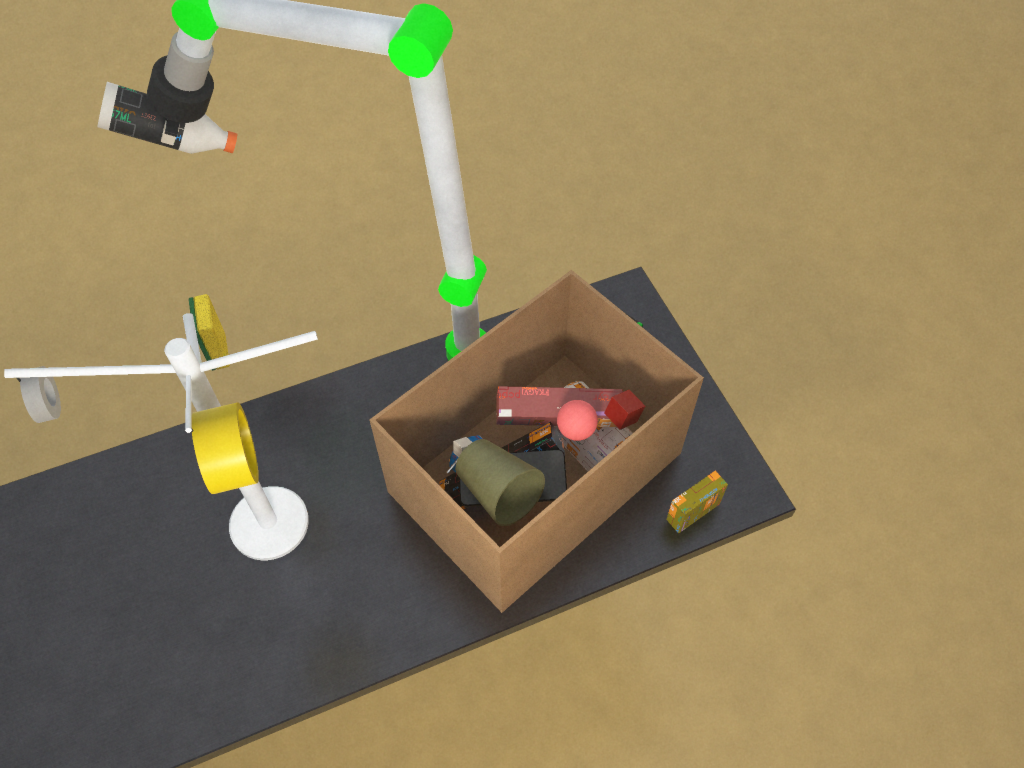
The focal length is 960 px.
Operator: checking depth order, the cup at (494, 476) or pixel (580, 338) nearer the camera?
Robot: the cup at (494, 476)
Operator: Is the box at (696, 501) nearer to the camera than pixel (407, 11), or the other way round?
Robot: the box at (696, 501)
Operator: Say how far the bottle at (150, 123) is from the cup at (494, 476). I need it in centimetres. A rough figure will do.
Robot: 69 cm
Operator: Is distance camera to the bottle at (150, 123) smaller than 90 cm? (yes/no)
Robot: no
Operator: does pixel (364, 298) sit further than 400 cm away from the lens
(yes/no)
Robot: no
